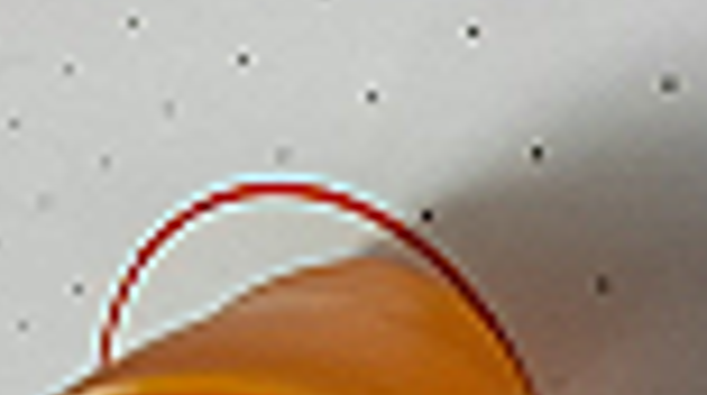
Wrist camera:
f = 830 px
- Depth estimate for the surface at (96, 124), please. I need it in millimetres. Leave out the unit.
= 212
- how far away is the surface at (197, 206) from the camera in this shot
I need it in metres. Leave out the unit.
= 0.194
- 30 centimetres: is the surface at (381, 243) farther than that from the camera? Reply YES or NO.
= NO.
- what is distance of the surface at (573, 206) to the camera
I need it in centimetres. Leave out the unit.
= 14.2
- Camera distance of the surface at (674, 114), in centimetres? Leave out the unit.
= 13.1
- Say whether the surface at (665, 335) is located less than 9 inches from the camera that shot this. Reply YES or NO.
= YES.
